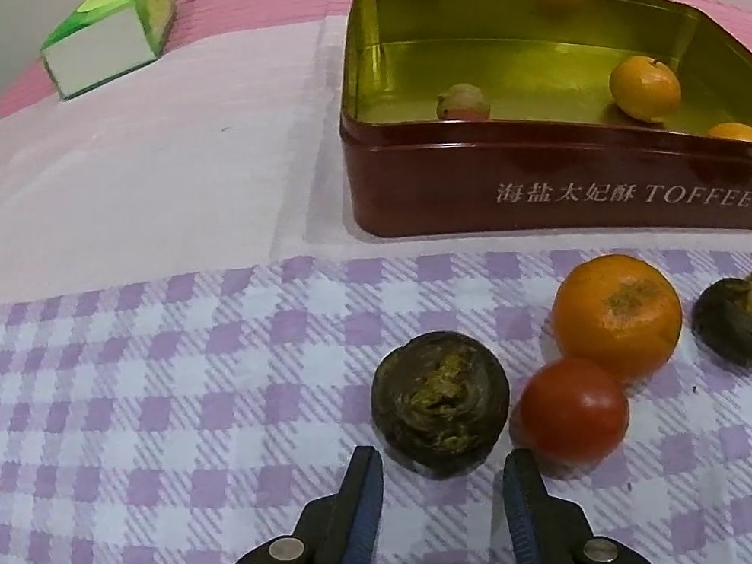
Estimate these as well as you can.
(1) Teleop here, how wide is the red tomato at (571, 409) so I can set the jaws? I need it in inches.
Solution: Roughly 1.2 inches.
(2) How far into the scene is the green tissue box at (114, 34), counting from the camera? I need it in inches.
Solution: Roughly 9.3 inches.
